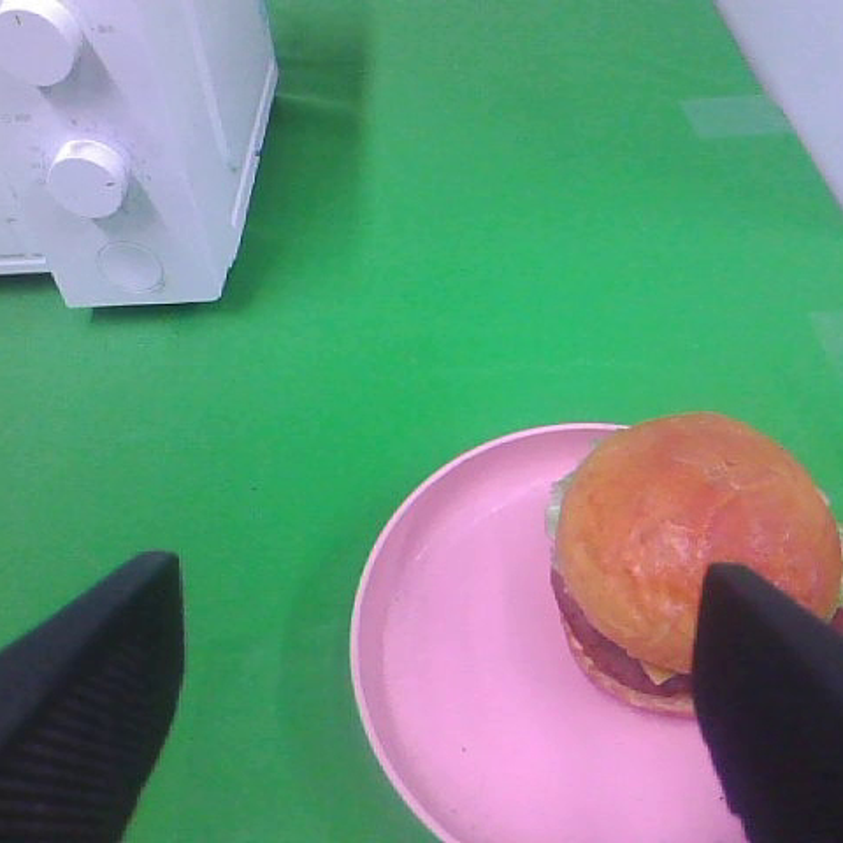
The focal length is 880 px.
Question: For alignment with the pink plate at pixel (503,747), how should the TCP move across and up or down in its own frame? Use cm.
Answer: Getting the TCP in line with the pink plate at pixel (503,747) takes 2.5 cm to the right and 18.0 cm down.

Question: Approach-axis distance from fingertips to the burger at pixel (682,492), please. Use cm.
Answer: The gripper's remaining advance to be level with the burger at pixel (682,492) is 16.7 cm.

Question: For the white microwave at pixel (72,139), give the up-or-down offset from the gripper's boresight in the wrist image. Use cm.
Answer: Relative to where the jaws point in the wrist view, the white microwave at pixel (72,139) is 3.2 cm up.

